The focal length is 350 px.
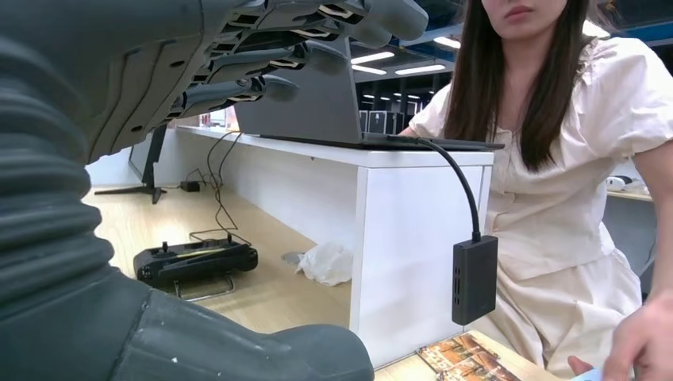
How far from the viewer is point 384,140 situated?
352 millimetres

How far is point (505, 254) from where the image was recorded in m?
0.593
